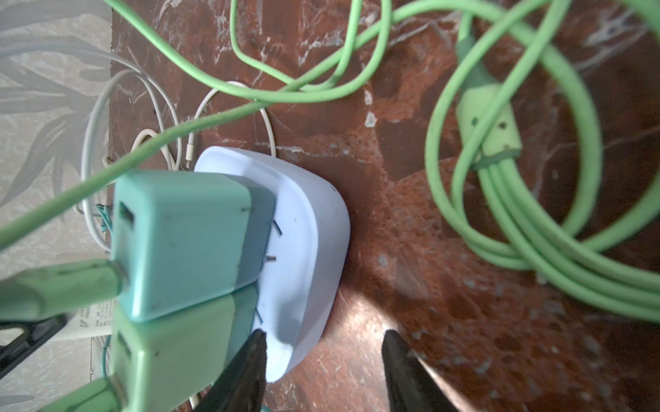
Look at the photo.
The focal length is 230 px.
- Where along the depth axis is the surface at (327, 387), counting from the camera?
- 0.13 m.
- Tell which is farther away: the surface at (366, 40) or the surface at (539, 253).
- The surface at (366, 40).
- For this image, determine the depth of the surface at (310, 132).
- 0.13 m.
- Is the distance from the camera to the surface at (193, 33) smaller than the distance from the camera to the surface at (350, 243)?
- Nope.
